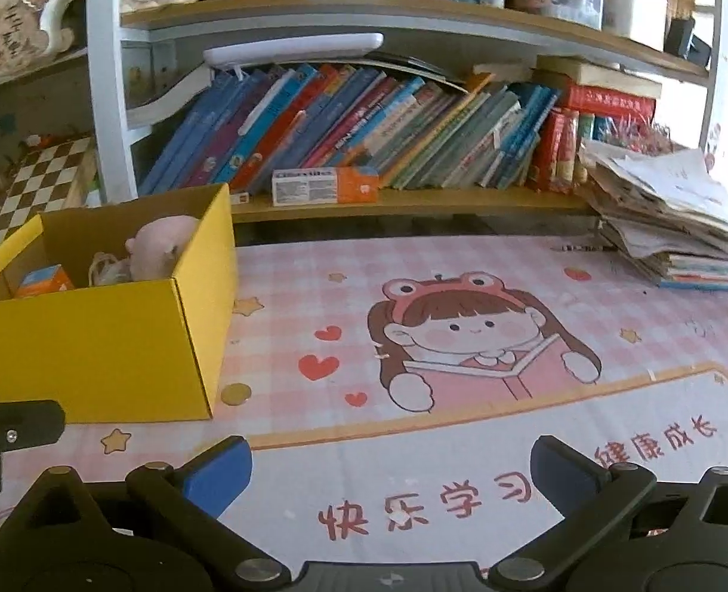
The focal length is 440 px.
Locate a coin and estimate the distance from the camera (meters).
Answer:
(237, 395), 0.342 meters

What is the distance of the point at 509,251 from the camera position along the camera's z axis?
591mm

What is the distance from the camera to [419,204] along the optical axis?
2.079 feet

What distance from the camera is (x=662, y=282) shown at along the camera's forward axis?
51.2cm

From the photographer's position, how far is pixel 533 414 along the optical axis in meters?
0.323

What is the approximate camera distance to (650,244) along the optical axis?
19.58 inches

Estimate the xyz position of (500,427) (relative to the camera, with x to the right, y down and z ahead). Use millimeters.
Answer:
(103, 98, 313)

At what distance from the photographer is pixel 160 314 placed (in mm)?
265

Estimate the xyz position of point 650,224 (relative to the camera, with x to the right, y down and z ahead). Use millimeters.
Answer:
(399, -110, 529)

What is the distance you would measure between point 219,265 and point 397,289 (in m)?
0.196

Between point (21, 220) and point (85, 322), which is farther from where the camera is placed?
point (21, 220)

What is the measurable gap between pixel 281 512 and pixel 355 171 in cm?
48.3

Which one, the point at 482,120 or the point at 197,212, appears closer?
the point at 197,212

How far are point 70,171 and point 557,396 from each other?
65.7 centimetres

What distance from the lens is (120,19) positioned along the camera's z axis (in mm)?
426

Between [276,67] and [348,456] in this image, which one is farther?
[276,67]

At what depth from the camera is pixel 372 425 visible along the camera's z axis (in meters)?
0.317

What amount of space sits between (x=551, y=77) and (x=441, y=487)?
721mm
